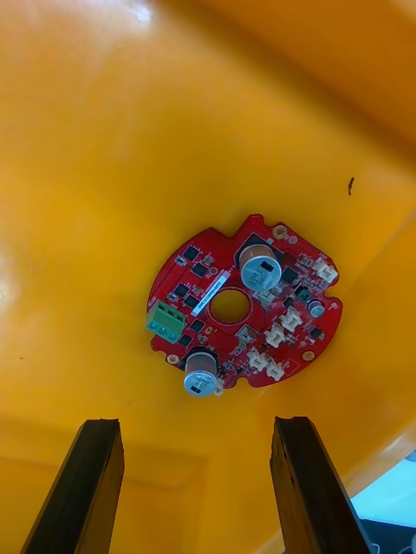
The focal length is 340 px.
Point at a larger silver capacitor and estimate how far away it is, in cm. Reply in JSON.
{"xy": [259, 268], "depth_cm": 13.6}
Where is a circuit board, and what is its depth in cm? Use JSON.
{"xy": [282, 327], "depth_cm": 16.4}
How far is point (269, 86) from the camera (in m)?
0.124
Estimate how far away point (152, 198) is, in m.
0.140
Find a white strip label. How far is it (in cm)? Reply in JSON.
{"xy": [223, 278], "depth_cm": 15.5}
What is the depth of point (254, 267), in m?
0.136
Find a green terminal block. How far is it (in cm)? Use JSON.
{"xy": [169, 324], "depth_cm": 15.2}
